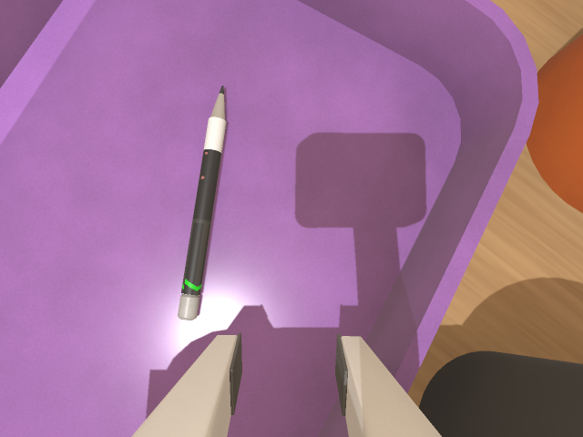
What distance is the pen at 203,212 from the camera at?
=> Approximately 15.2 centimetres.
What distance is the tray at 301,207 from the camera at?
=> Approximately 16.1 centimetres.
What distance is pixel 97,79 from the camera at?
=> Approximately 16.5 centimetres.
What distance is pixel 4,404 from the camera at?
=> Approximately 14.6 centimetres.
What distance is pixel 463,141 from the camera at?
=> Approximately 16.6 centimetres.
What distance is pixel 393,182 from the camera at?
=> Approximately 16.5 centimetres.
